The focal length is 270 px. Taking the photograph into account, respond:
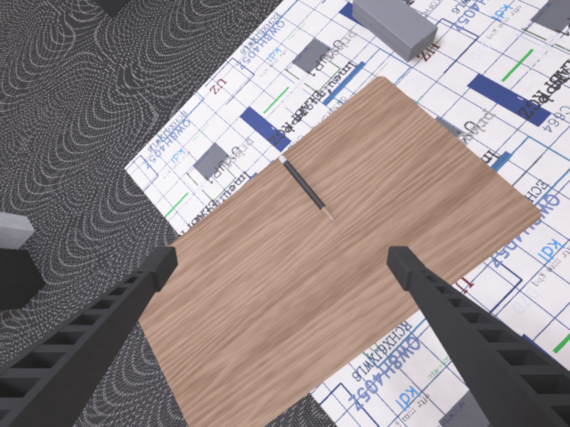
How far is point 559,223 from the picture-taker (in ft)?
0.861

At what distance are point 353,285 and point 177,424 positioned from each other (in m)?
1.007

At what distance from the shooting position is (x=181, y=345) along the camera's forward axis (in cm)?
32.3

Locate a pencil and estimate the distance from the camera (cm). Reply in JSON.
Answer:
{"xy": [305, 186], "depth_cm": 32.2}

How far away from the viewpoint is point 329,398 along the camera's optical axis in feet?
0.907

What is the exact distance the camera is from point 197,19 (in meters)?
1.306

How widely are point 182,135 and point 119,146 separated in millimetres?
1076

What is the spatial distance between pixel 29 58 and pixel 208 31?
113.1cm

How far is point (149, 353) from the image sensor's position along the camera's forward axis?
1005 millimetres

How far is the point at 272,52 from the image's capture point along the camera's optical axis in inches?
15.09

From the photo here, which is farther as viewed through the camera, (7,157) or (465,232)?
(7,157)

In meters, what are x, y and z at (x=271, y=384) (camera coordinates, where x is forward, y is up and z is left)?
(0.291, -0.184, 0.015)

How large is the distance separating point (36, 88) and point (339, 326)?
2.013m

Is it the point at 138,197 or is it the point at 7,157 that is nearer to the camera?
the point at 138,197

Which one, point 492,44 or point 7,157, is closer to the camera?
point 492,44

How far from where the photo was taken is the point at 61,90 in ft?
4.676

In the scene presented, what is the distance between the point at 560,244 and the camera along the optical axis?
25.9 cm

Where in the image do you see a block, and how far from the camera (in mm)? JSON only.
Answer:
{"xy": [395, 26], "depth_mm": 320}

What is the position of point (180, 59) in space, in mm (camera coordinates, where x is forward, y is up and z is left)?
(1277, 728, 493)
